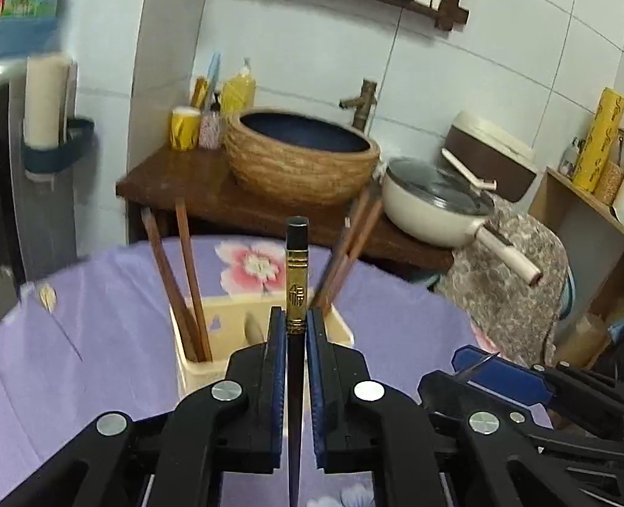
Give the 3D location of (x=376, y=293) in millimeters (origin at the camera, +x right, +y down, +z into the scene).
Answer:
(111, 69, 634)

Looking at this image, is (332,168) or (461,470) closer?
(461,470)

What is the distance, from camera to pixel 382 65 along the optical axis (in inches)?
40.59

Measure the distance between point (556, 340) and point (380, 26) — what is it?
1.255 metres

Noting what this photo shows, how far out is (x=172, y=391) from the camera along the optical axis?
0.384 metres

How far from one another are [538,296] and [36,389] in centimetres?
107.8

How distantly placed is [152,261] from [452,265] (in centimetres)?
65.7

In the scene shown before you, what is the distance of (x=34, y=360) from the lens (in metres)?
0.341

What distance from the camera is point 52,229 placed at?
0.772 meters

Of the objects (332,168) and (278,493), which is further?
(332,168)

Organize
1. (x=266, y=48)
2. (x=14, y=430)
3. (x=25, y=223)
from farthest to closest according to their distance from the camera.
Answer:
(x=266, y=48) > (x=25, y=223) > (x=14, y=430)

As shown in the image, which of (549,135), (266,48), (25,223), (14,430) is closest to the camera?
(14,430)

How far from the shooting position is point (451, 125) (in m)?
1.028

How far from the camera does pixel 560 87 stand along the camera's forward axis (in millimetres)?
1017

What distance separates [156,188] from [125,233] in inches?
8.58

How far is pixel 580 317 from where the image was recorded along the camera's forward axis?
3.478 ft

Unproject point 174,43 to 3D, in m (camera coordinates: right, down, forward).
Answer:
(-0.364, -0.553, 0.831)

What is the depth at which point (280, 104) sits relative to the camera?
1.105m

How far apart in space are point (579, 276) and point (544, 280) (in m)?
0.493

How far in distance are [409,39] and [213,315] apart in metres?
1.044

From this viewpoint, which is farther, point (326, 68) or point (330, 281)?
point (326, 68)

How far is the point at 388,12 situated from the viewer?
0.940 metres

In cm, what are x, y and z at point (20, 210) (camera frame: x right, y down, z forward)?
(-61.9, -7.9, 61.7)
